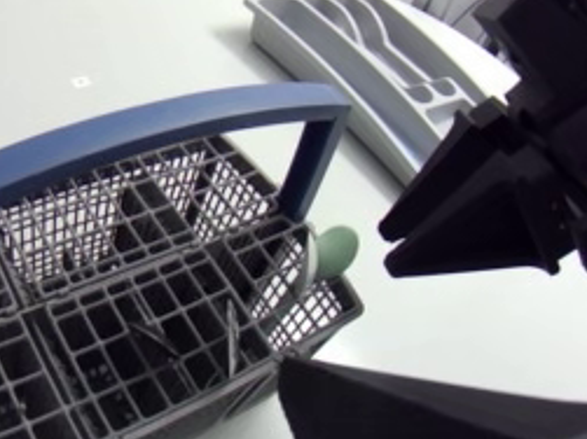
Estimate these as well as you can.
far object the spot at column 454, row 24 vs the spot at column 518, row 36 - the spot at column 454, row 24
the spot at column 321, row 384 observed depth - 9.3 centimetres
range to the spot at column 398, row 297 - 47.3 centimetres
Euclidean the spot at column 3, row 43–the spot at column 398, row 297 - 49.5 centimetres
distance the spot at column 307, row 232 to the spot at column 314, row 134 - 6.8 centimetres
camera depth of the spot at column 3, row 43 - 50.7 centimetres
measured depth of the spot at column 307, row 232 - 31.0 centimetres
